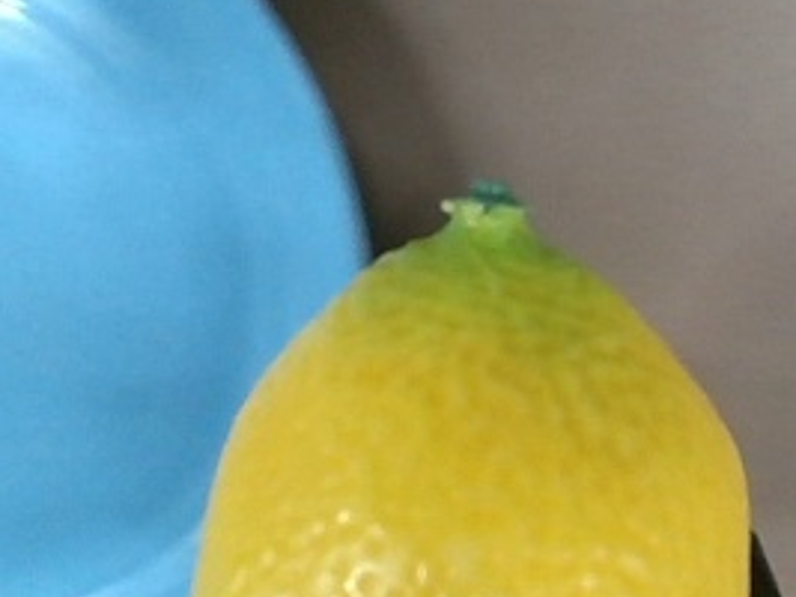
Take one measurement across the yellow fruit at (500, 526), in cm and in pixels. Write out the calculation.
True span ≈ 5.3 cm
Edge pixels: (207, 526), (746, 526)
Span in the image = 746 - 207 = 539 px
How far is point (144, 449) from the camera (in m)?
0.231
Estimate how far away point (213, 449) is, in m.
0.229
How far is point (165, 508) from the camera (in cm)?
23.2
